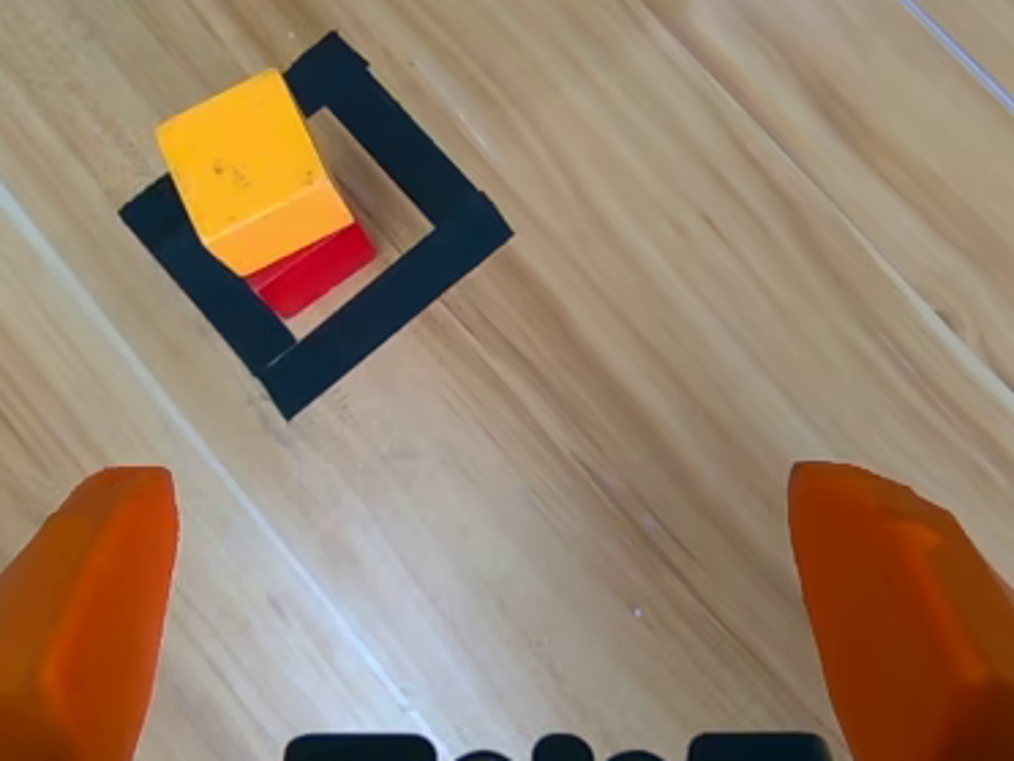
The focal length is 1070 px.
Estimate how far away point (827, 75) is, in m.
0.366
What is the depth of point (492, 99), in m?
0.378
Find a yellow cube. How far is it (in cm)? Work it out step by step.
Position in the image: (263, 200)
Endpoints: (212, 99), (290, 255)
Apparent span = √((290 − 212)² + (255 − 99)²) = 174 px
Real span ≈ 5.0 cm
Distance from the camera = focal length × real span / apparent span = 1070 × 5.0 / 174 = 30.7 cm
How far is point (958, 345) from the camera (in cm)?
35.0
